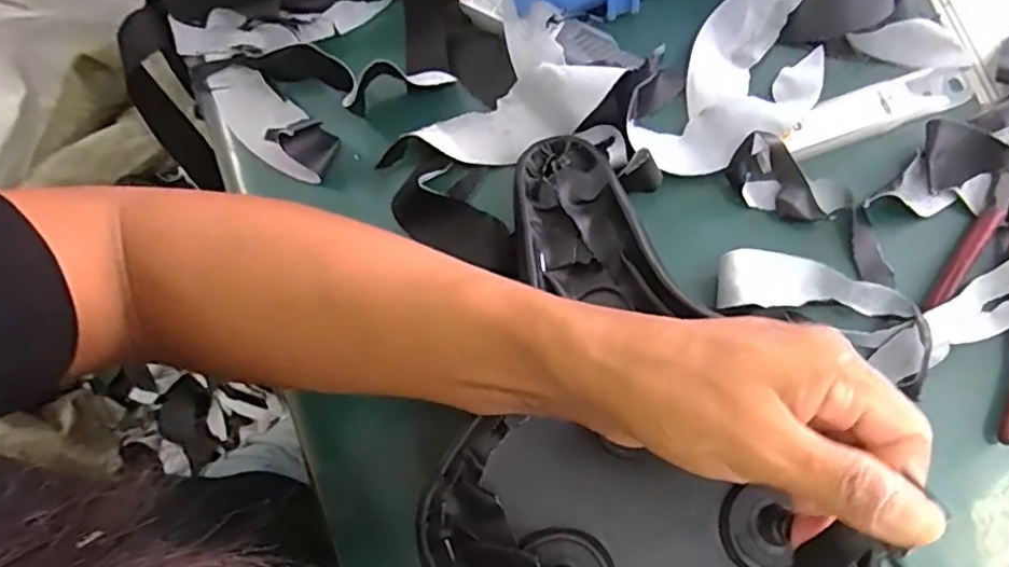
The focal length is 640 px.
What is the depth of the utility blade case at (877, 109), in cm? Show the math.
Opposite edges: (783, 140), (968, 79)
Actual size ≈ 10.5 cm
Apparent size = √((968 - 783)² + (140 - 79)²) = 195 px
Distance from the camera = focal length × actual size / apparent size = 640 × 10.5 / 195 = 34.5 cm
